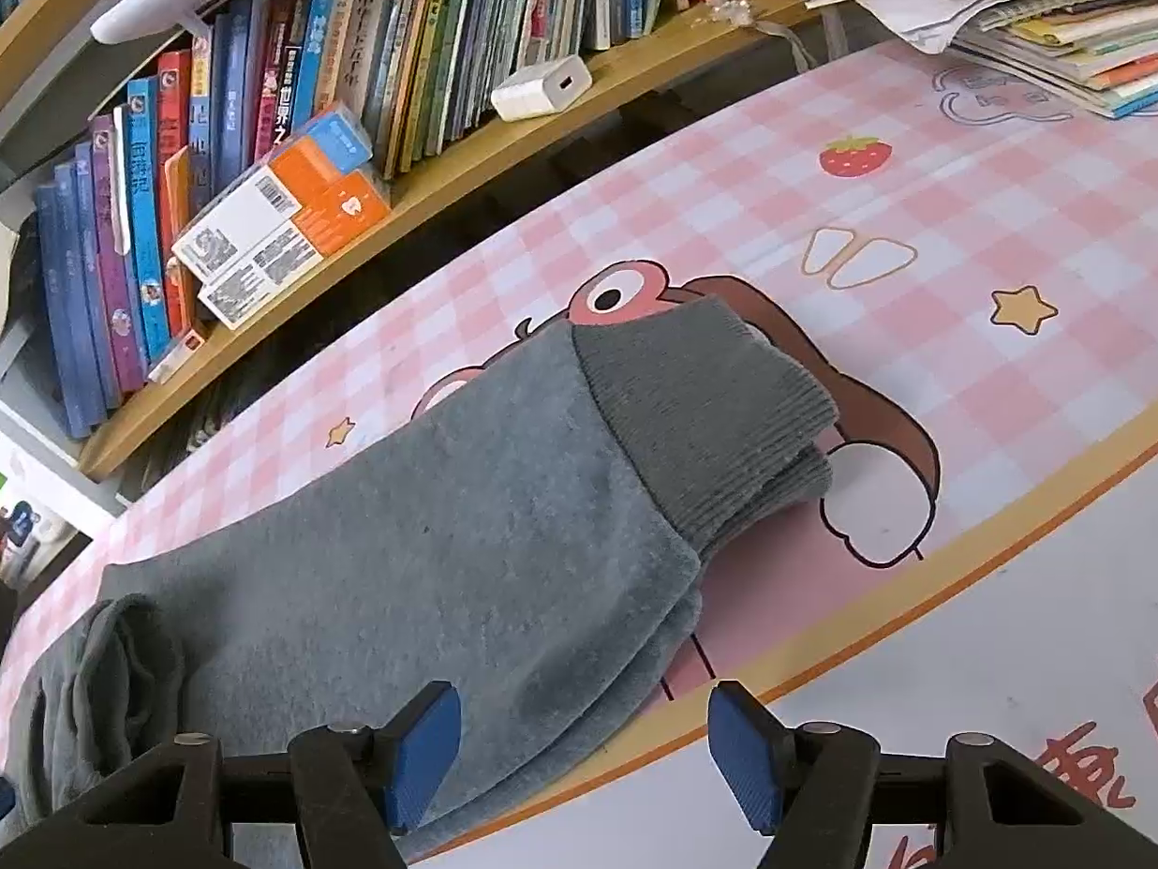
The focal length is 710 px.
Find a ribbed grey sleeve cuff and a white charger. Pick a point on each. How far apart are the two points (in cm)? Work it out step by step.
Ribbed grey sleeve cuff: pixel (705, 406), depth ≈ 19.0 cm
White charger: pixel (538, 89), depth ≈ 36.7 cm
Offset in the image plane ≈ 24.3 cm
Depth offset = 36.7 − 19.0 = 17.7 cm
Total distance = √(offset in the image plane² + depth offset²) = √(24.3² + 17.7²) = 30.1 cm
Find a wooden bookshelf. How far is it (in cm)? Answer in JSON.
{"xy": [689, 38], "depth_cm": 37.3}
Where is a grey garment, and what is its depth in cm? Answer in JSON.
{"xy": [517, 546], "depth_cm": 21.5}
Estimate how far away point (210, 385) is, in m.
0.544
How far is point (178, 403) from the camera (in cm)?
45.6
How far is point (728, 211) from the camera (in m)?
0.310
